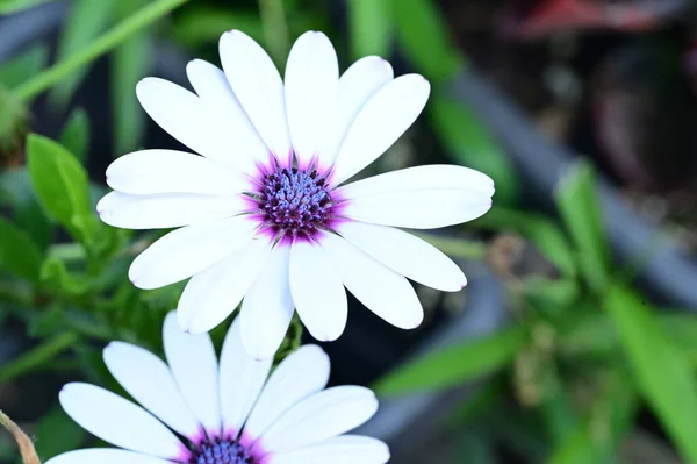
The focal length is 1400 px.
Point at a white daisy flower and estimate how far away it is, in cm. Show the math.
Location: (289, 194)
Edge pixels: (108, 170), (484, 212)
Apparent size = √((484 − 108)² + (212 − 170)²) = 378 px
Actual size ≈ 5.5 cm
Depth = focal length × actual size / apparent size = 1400 × 5.5 / 378 = 20.4 cm
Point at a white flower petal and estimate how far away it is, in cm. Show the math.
Location: (419, 180)
Edge pixels: (337, 188), (489, 177)
Apparent size = √((489 − 337)² + (188 − 177)²) = 152 px
Actual size ≈ 2.2 cm
Depth = focal length × actual size / apparent size = 1400 × 2.2 / 152 = 20.3 cm
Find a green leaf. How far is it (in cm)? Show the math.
Location: (454, 364)
Edge pixels: (375, 391), (526, 338)
Apparent size = √((526 − 375)² + (391 − 338)²) = 160 px
Actual size ≈ 3.8 cm
Depth = focal length × actual size / apparent size = 1400 × 3.8 / 160 = 33.2 cm
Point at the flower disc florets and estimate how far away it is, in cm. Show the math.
Location: (295, 201)
Edge pixels: (263, 185), (328, 219)
Apparent size = √((328 − 263)² + (219 − 185)²) = 73 px
Actual size ≈ 1.1 cm
Depth = focal length × actual size / apparent size = 1400 × 1.1 / 73 = 21.1 cm
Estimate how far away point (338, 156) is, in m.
0.217
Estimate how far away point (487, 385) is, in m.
0.389
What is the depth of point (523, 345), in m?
0.349
